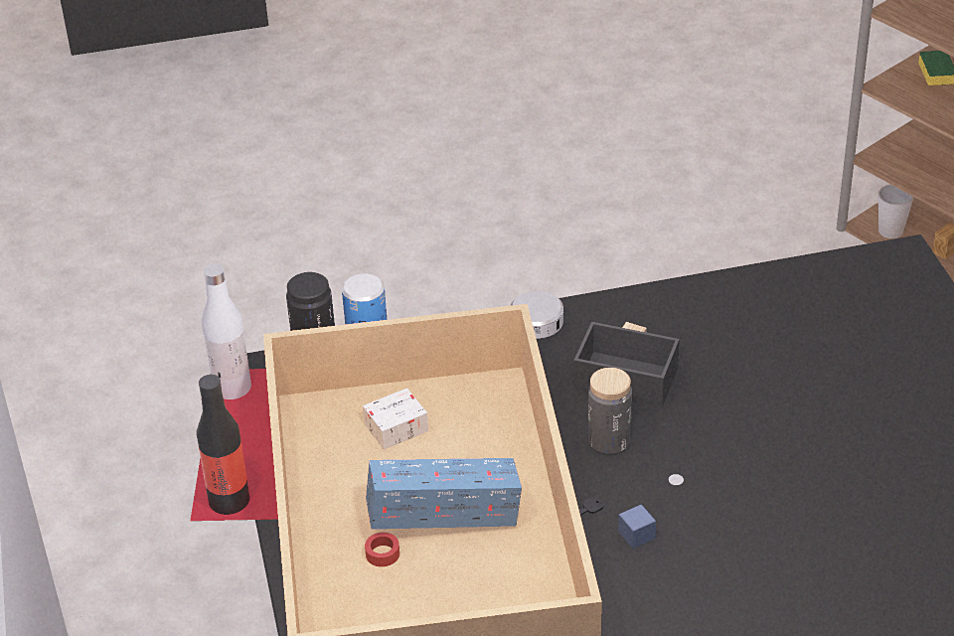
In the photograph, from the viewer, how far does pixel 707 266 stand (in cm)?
409.1

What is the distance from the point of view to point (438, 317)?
2.840m

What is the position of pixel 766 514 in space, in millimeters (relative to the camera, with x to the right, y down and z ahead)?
(411, 278, 2675)

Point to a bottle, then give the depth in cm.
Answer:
[225,336], 281.1 cm

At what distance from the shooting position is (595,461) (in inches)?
108.91

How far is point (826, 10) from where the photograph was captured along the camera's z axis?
4.875 meters

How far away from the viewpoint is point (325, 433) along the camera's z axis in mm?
2824

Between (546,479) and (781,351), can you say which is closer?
(546,479)

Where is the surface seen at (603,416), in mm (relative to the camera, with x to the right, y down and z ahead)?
(183, 143, 2724)

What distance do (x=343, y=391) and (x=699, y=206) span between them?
5.173 feet

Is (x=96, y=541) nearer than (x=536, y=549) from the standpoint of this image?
No

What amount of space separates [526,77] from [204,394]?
2.273 metres

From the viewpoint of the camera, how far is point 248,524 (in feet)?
11.647

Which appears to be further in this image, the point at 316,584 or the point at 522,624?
the point at 316,584

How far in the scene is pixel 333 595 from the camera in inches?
101.58

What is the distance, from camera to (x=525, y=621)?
7.900 ft

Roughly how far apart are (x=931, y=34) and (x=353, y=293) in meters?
1.485

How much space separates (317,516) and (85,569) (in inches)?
37.00
